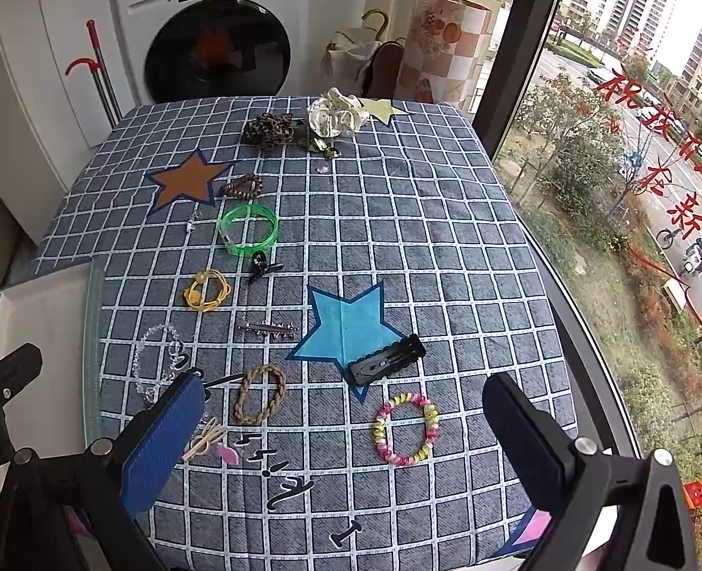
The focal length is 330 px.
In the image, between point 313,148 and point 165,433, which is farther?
point 313,148

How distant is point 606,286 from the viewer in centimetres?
85.8

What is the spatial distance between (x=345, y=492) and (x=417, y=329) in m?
0.188

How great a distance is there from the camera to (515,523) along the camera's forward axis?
0.809 ft

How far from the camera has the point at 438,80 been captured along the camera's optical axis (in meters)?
0.660

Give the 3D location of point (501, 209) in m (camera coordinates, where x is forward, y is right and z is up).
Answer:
(0.469, 0.235, 0.118)

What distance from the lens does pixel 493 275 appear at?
0.406 m

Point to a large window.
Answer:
(673, 184)

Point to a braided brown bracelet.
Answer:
(260, 395)

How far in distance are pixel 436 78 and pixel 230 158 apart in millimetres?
525

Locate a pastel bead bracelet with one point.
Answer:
[406, 430]

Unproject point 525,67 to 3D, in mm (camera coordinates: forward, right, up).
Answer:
(699, 508, 624)

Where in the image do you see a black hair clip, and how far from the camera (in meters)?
[386,359], 0.332 meters

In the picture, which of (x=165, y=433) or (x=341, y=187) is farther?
(x=341, y=187)

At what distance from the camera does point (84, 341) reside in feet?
0.878

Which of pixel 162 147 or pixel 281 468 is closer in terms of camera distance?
pixel 281 468

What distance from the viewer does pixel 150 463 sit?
6.7cm

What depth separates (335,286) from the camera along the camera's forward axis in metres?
0.375

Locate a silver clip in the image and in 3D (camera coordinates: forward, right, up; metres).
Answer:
(268, 329), at (0.334, -0.086, -0.046)

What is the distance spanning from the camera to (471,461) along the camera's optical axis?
284 mm

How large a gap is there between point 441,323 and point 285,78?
41.53 inches

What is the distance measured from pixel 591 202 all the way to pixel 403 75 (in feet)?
2.267
